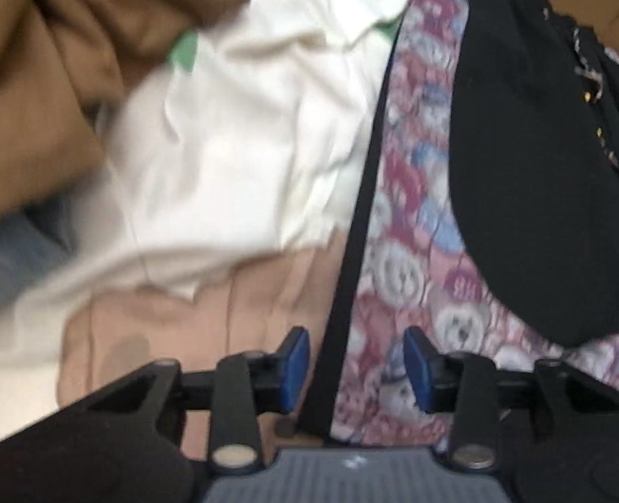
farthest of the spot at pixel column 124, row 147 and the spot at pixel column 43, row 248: the spot at pixel column 124, row 147
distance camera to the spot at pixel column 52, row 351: 0.14 m
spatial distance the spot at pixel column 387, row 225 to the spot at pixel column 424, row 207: 0.03 m
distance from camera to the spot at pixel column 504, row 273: 0.22 m
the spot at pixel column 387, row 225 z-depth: 0.20 m
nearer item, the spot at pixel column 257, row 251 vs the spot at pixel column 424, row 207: the spot at pixel column 257, row 251
